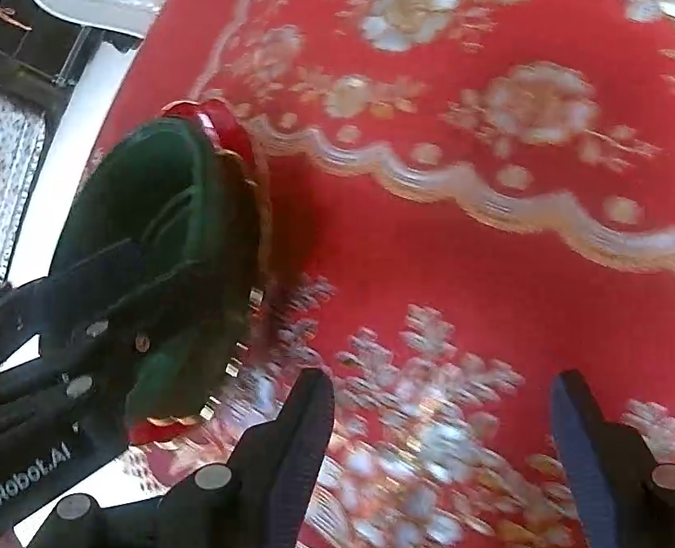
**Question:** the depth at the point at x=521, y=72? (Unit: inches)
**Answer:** 8.2 in

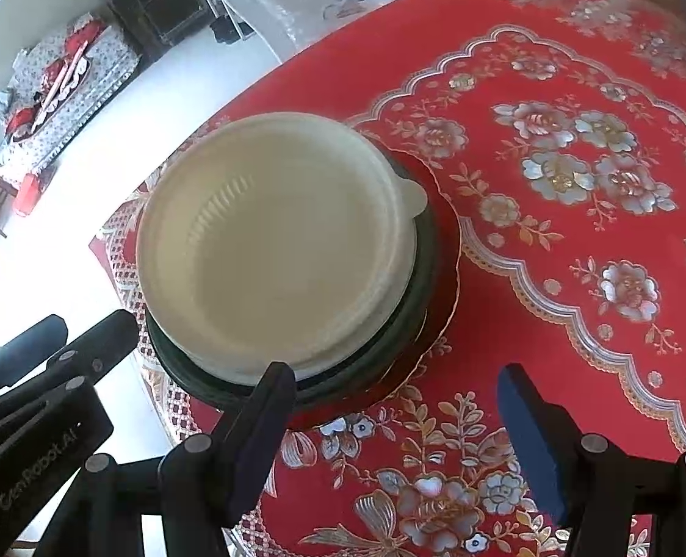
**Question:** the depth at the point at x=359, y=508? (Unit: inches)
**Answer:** 7.9 in

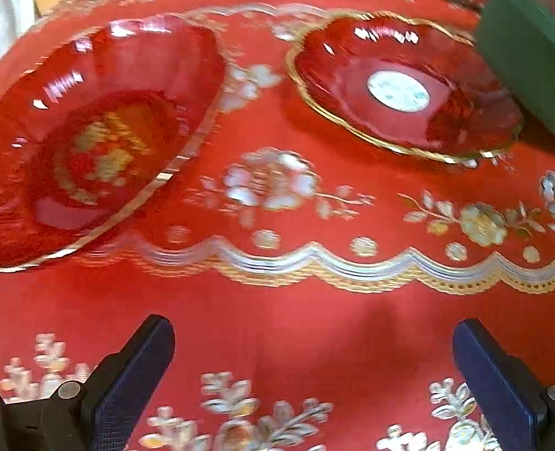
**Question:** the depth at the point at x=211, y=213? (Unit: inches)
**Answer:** 7.0 in

